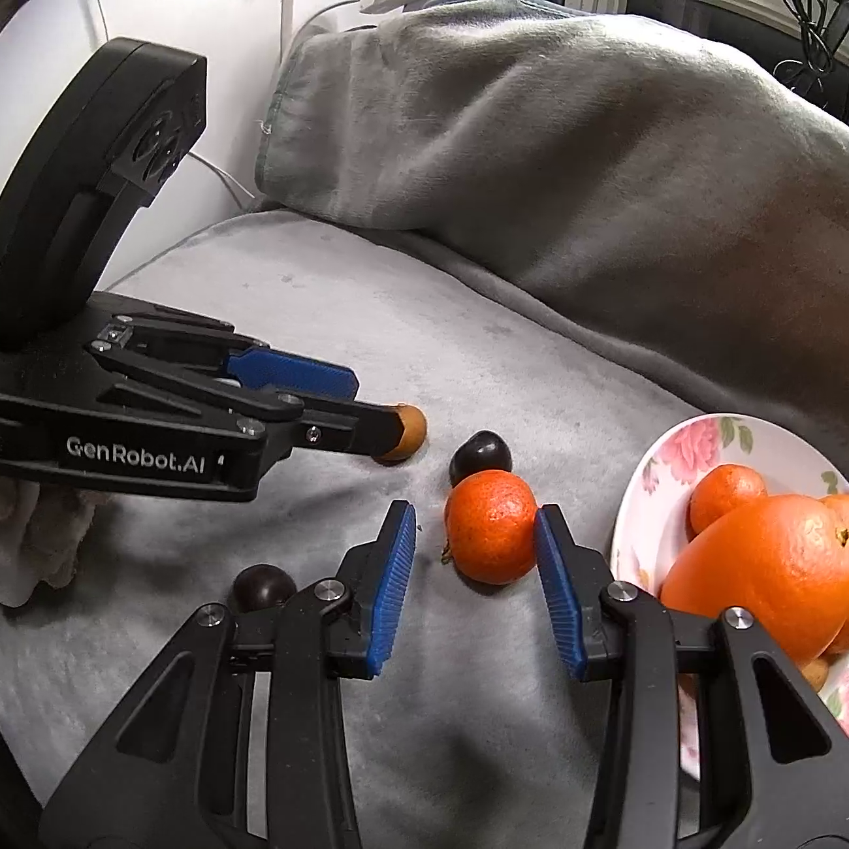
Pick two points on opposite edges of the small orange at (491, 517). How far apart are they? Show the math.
Actual span ~ 3.9 cm
Endpoints: (491, 469), (491, 583)
Span in pixels = 583 - 469 = 114 px
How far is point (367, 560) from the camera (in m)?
0.088
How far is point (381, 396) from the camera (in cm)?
20.0
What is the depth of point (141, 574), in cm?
11.8
